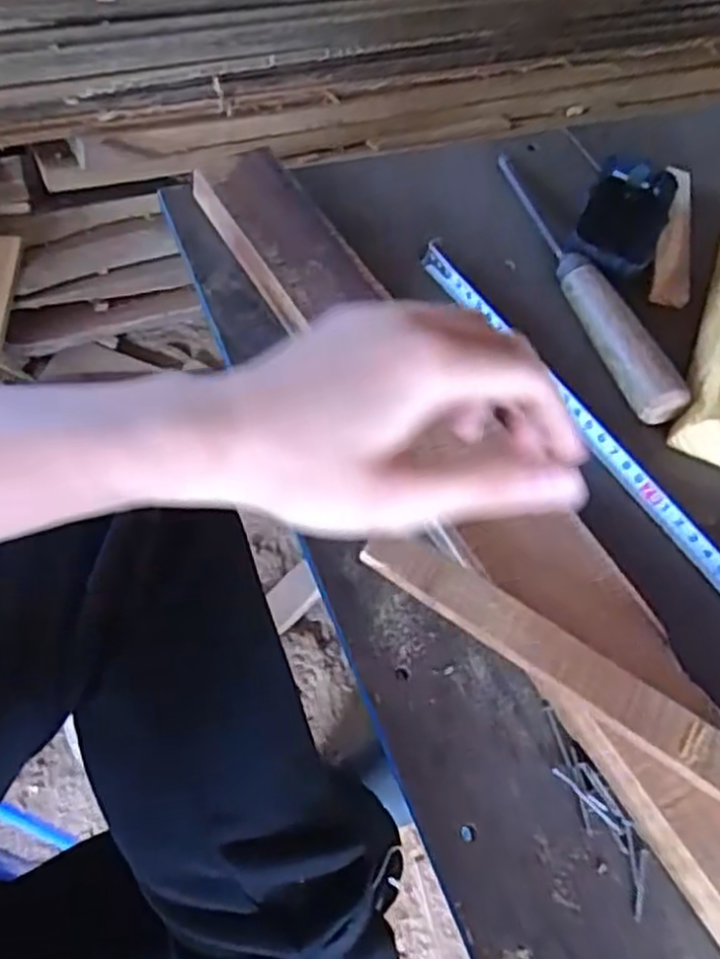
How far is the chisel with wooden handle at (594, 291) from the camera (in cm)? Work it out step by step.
Opposite edges: (498, 159), (678, 417)
Real size ≈ 19.8 cm
Size in pixels = √((678 - 498)² + (417 - 159)²) = 315 px
Focal length ≈ 740 px
Depth = focal length × real size / size in pixels = 740 × 19.8 / 315 = 46.5 cm
